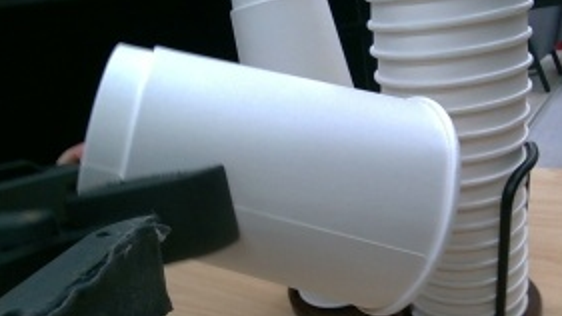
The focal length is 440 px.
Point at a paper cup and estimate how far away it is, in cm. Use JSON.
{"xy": [343, 191], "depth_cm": 13.3}
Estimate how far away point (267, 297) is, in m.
0.40
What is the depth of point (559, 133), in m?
2.33
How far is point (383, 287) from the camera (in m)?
0.15
